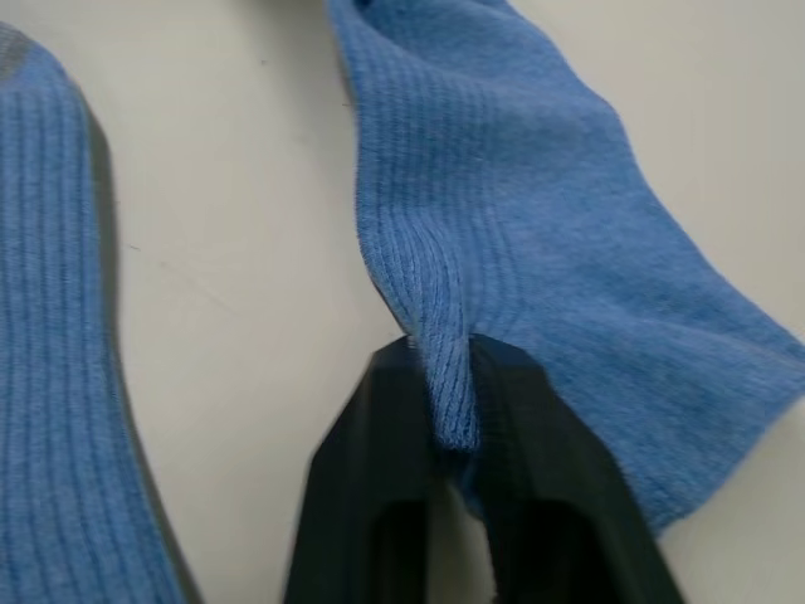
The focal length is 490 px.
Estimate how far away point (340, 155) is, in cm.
11.8
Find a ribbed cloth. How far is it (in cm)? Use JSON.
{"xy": [512, 223], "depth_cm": 11.3}
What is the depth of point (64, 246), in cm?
9.3
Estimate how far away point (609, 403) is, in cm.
9.1
